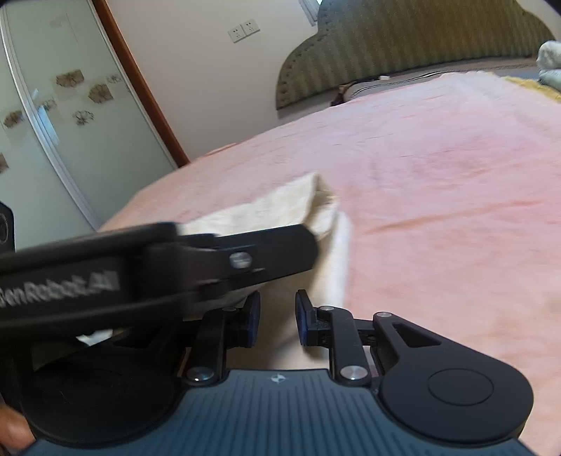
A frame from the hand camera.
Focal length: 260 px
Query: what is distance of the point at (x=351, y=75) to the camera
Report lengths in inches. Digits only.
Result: 45.1
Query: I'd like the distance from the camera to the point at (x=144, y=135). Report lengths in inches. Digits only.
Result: 55.5
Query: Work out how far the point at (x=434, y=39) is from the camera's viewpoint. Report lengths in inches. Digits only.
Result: 35.3
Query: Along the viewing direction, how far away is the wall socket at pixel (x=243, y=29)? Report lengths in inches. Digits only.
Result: 43.9
